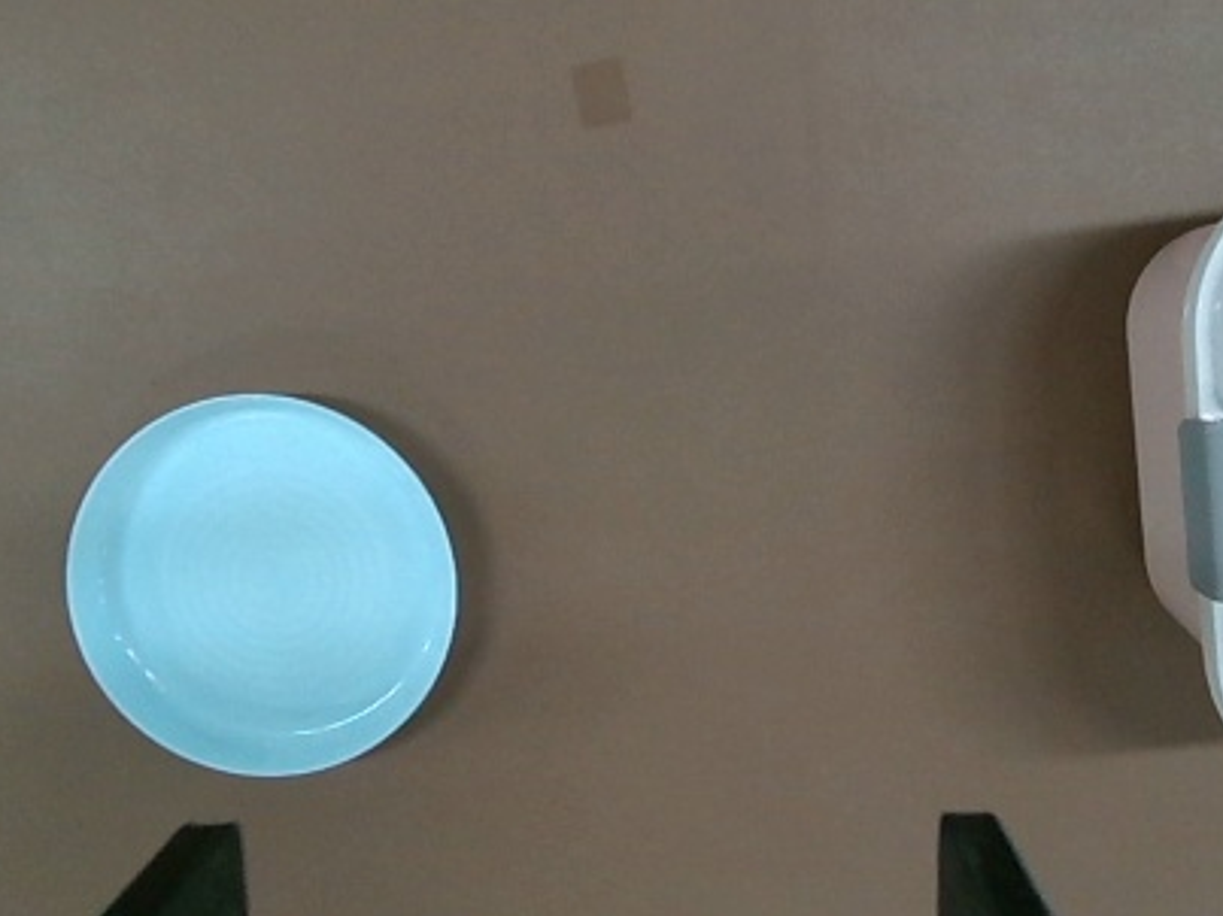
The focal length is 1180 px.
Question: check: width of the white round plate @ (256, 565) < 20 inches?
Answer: Yes

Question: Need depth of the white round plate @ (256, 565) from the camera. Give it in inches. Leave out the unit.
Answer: 22.3

